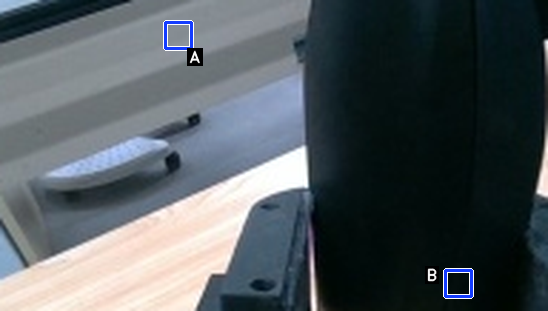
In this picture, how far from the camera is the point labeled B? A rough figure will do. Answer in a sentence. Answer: In camera coordinates, the point labeled B has a depth of 8 cm.
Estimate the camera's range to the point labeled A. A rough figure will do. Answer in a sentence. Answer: The picture puts the point labeled A at a depth of 154 cm.
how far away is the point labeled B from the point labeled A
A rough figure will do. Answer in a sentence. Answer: The segment joining the point labeled A and the point labeled B has a length of 151 cm.
